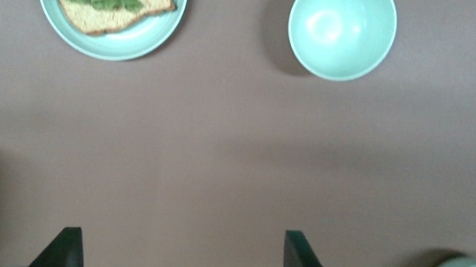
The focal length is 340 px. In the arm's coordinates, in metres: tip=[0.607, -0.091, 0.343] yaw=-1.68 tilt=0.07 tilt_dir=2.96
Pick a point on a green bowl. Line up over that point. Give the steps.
Green bowl: at (342, 18)
Going straight down, the gripper lands at: (199, 124)
Error right in the picture ≈ 0.198 m
Error up in the picture ≈ 0.145 m
Picture right, in the arm's axes = (cos(yaw), sin(yaw)) = (cos(-1.68), sin(-1.68)) = (-0.109, -0.994)
Picture up, in the arm's axes = (-sin(yaw), cos(yaw)) = (0.994, -0.109)
Move = error right · picture right + error up · picture up = 0.198 · (-0.109, -0.994) + 0.145 · (0.994, -0.109) = (0.123, -0.213) m
Target = tip + move = (0.607, -0.091) + (0.123, -0.213) = (0.730, -0.304) m
Length of the move = √(0.123² + (-0.213)²) = 0.246 m
Already lined up (within 0.02 m)? 0.246 ≥ 0.02, so no
